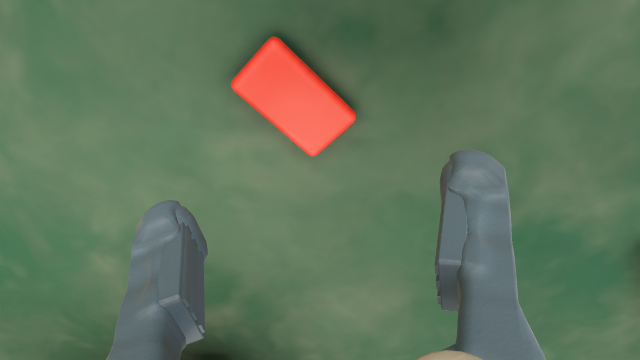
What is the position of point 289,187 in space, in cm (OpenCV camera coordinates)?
(-1.5, 0.4, 19.7)

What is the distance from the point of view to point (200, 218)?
0.686ft

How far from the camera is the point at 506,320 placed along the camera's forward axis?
7.0cm

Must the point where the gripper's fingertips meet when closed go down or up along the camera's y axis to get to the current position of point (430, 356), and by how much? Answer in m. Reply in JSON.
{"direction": "down", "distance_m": 0.021}

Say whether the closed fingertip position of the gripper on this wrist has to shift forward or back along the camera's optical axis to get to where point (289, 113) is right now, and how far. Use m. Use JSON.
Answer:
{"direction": "forward", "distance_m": 0.043}

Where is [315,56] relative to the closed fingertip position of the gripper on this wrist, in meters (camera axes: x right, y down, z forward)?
(-0.001, -0.057, 0.038)

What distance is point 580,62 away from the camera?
15.9 cm

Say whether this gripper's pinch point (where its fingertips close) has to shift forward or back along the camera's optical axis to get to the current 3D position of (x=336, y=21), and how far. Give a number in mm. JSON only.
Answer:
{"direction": "forward", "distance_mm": 31}

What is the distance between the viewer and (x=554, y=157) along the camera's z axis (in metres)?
0.18

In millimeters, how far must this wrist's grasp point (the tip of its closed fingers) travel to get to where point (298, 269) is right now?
114

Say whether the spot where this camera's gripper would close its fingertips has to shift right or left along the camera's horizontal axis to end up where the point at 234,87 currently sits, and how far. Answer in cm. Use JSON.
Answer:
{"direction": "left", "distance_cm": 3.3}

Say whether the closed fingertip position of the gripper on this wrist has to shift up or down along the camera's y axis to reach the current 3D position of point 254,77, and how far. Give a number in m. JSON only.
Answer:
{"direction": "up", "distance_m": 0.048}

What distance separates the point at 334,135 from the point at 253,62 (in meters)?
0.04

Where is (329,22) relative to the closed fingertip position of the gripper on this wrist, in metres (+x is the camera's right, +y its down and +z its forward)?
(0.005, -0.068, 0.031)

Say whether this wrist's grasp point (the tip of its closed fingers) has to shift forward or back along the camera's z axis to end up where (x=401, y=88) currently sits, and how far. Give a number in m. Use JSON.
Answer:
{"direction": "forward", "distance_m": 0.044}

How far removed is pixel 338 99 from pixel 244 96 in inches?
1.50

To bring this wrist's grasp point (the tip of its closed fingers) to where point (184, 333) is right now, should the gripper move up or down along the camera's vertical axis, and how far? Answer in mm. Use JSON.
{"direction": "down", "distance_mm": 29}

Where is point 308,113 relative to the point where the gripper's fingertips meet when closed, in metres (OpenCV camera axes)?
(-0.004, -0.035, 0.043)

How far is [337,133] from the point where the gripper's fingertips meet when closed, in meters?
0.06

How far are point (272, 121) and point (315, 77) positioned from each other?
26 millimetres
